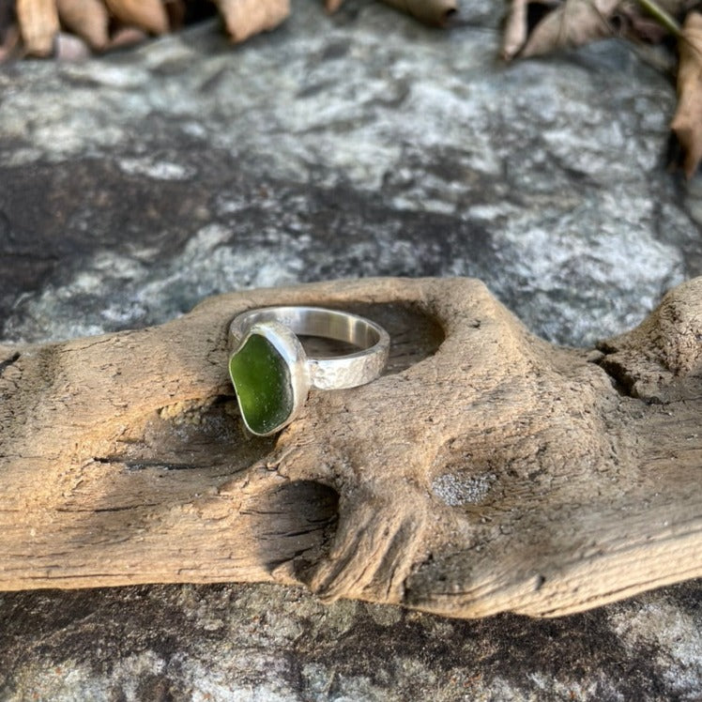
Seen from the camera, the bezel setting lies at a depth of 6.8 in.
Seen from the camera, the silver ring @ x=289, y=365 lies at a depth of 6.8 in.
The depth of the green sea glass is 6.9 in.
The straight-line distance between the green sea glass @ x=262, y=385 and the silver ring @ x=289, y=365 is 0.2 in.
From the bezel setting @ x=290, y=362 to the point at x=56, y=395 it is 1.3 in.
